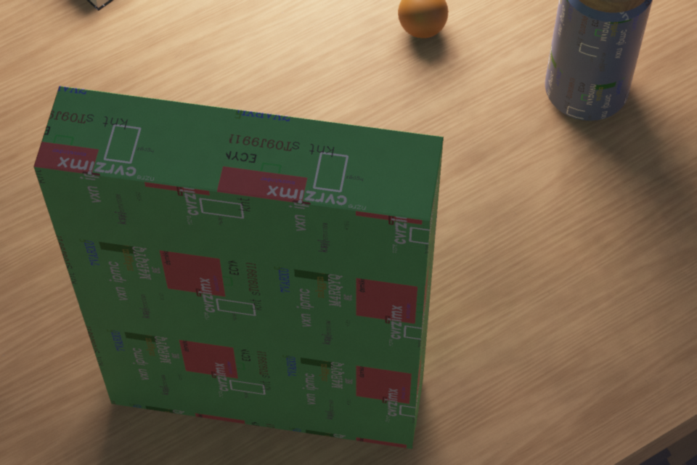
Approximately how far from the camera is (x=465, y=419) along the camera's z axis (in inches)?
42.13

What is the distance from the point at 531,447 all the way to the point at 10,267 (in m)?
0.40

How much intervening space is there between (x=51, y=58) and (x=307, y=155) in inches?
18.55

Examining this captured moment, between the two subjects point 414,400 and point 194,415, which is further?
point 194,415

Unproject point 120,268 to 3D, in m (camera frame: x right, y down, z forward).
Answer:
(-0.132, 0.021, 0.901)

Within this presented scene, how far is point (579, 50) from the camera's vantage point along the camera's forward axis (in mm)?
1122

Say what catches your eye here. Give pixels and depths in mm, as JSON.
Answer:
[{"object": "ball", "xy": [422, 17], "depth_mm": 1206}]

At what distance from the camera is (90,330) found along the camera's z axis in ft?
3.22

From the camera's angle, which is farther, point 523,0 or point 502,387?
point 523,0

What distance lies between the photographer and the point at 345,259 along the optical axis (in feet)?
2.78

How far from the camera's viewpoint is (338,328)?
0.92 metres

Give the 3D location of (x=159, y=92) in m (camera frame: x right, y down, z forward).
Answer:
(-0.147, -0.109, 1.211)

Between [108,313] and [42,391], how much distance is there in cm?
15.6

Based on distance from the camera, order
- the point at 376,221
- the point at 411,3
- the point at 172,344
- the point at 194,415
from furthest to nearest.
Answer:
the point at 411,3 > the point at 194,415 > the point at 172,344 > the point at 376,221

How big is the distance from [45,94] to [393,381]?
1.341 feet

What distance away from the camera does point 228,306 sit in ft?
3.02

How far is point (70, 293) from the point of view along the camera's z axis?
112.2 cm

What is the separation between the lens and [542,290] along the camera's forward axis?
3.677 ft
